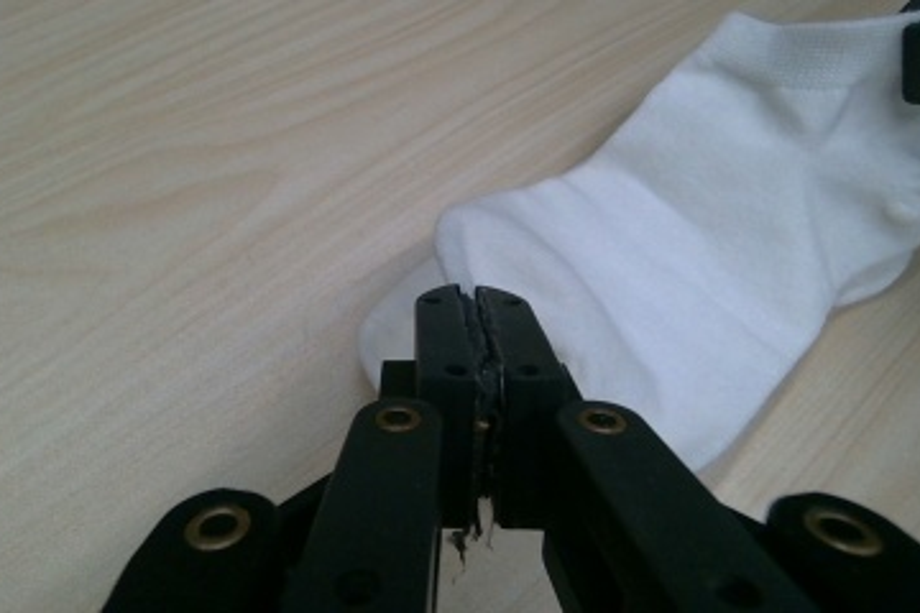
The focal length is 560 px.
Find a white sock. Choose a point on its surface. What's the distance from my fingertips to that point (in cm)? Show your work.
Where the fingertips would meet: at (469, 343), depth ≈ 11.4 cm
White sock: at (750, 210), depth ≈ 16.2 cm
Ahead = object depth - fingertip depth = 16.2 - 11.4 = 4.8 cm
Right of the fingertips ≈ 8.7 cm
Down from the fingertips ≈ -3.6 cm
Straight-line distance = sqrt(ahead^2 + right^2 + down^2) = sqrt(4.8^2 + 8.7^2 + (-3.6)^2) = 10.6 cm
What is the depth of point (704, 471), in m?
0.134
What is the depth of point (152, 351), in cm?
14.1
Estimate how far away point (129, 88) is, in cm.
18.0
